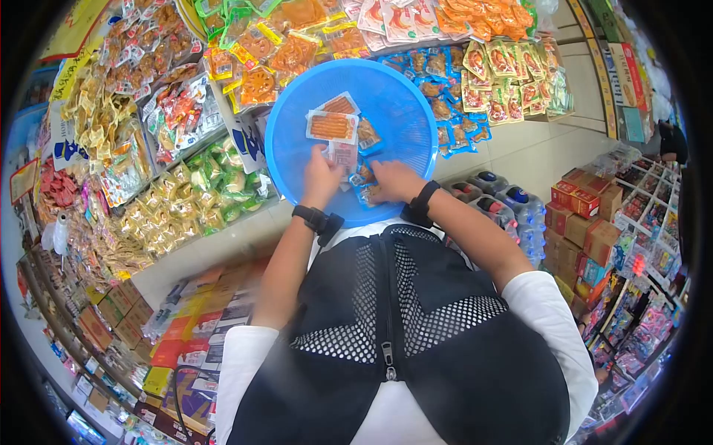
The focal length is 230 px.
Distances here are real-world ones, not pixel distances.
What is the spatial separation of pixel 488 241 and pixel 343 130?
39.4 centimetres

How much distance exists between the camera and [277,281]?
370mm

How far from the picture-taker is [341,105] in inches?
19.54

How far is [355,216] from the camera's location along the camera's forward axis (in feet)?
1.705

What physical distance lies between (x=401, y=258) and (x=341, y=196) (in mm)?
293

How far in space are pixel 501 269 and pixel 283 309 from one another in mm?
362

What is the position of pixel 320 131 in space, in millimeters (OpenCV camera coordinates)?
(-67, -210, 512)

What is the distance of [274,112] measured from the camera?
41.5 centimetres

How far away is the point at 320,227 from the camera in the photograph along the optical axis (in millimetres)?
439

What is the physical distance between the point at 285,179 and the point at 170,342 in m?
1.197

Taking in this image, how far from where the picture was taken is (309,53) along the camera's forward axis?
0.355 m

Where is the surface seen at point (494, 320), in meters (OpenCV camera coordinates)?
(0.165, 0.114, 0.202)

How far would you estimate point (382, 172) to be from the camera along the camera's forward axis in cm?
46.2

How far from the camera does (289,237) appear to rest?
0.398 m

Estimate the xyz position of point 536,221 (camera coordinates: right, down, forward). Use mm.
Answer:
(932, 8, 850)

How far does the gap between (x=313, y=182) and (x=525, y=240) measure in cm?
109.4

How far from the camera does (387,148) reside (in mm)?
532

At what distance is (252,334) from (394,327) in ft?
0.656
